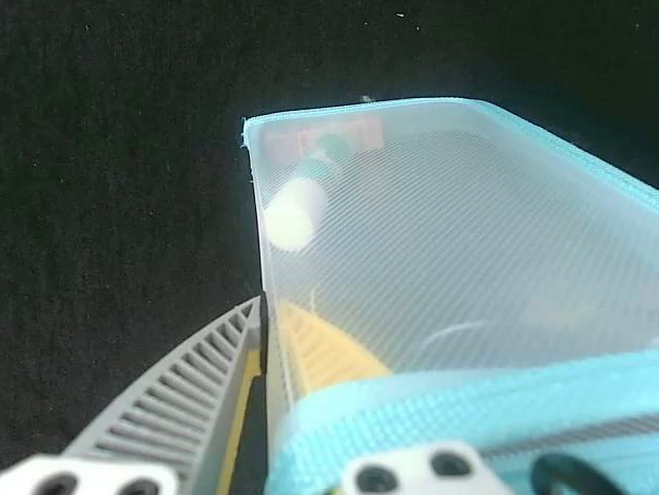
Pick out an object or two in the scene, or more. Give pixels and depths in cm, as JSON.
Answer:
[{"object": "white stick", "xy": [296, 213], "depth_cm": 22.0}, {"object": "pouch", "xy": [443, 240], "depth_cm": 20.9}]

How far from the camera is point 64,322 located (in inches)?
9.86

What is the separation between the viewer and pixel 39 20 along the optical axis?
226 mm

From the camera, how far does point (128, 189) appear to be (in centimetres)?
24.3

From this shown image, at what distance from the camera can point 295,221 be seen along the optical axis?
0.217 m

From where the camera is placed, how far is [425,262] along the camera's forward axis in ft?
0.661

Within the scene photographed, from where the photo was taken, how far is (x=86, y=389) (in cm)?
25.7

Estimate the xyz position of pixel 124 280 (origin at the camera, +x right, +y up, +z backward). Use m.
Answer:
(-0.108, -0.017, -0.250)

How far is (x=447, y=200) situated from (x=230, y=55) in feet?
0.417

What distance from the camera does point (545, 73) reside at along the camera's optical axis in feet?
0.813

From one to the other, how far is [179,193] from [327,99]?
8.9cm

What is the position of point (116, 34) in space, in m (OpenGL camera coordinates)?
(-0.103, 0.103, -0.229)

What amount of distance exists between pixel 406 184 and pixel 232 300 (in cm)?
10.8

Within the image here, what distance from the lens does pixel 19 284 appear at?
0.246m
